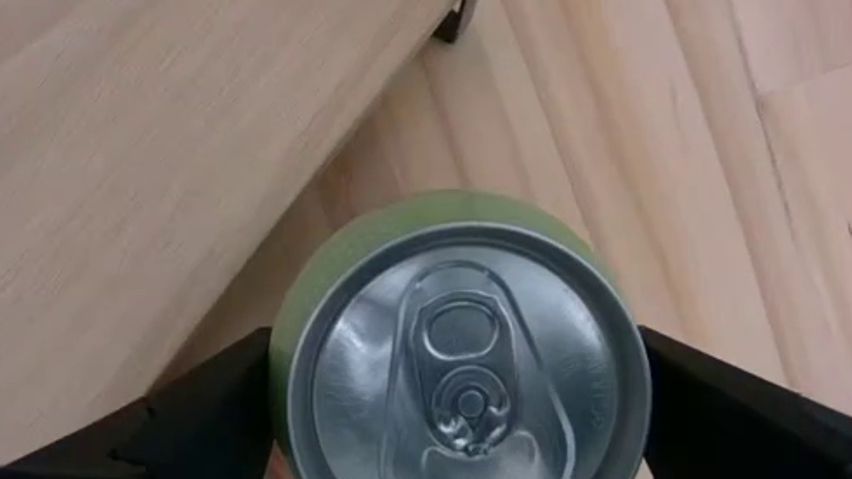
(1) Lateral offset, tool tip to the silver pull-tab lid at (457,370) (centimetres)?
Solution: left: 0.3 cm
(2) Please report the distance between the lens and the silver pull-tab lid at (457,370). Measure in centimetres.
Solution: 8.4 cm
